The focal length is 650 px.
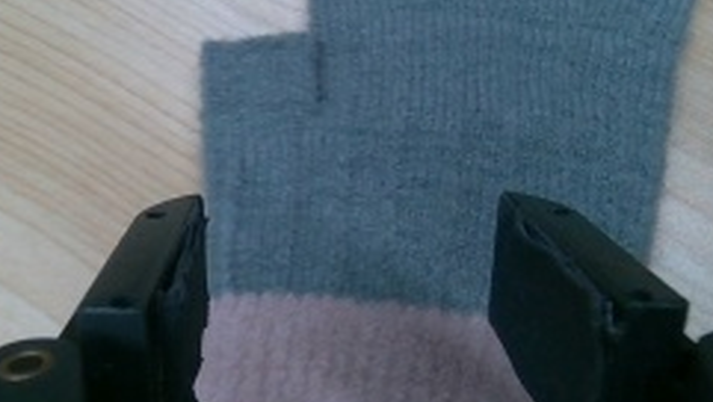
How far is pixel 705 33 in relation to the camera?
0.165 m

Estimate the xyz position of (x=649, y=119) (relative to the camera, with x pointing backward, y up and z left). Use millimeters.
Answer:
(-158, 19, -69)

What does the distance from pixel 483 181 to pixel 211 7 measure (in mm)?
85

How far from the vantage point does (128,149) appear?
159 millimetres

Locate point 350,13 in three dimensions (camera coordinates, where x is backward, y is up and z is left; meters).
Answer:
(-0.160, 0.047, 0.002)

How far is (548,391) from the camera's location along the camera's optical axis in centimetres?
8.5

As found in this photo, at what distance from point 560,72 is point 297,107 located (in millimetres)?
65

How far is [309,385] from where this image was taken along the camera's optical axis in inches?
5.21

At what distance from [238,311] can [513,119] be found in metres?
0.078

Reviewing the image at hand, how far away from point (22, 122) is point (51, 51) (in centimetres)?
2.1

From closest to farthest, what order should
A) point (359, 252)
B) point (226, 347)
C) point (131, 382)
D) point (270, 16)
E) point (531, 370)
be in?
point (131, 382) → point (531, 370) → point (226, 347) → point (359, 252) → point (270, 16)

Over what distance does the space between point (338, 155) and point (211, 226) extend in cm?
3.5

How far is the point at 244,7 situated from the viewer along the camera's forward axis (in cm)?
17.0

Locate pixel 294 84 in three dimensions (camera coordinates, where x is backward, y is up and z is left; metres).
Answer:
(-0.156, 0.028, 0.015)

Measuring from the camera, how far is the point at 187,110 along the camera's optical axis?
0.162m

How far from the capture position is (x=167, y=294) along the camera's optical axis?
74 millimetres

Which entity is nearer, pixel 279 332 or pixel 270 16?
pixel 279 332

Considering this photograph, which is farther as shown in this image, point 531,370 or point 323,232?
point 323,232

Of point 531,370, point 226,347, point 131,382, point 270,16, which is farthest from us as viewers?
point 270,16

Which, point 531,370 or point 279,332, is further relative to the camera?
point 279,332

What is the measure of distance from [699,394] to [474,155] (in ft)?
0.305

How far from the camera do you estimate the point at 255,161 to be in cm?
15.6

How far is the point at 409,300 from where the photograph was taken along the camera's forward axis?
5.56 inches
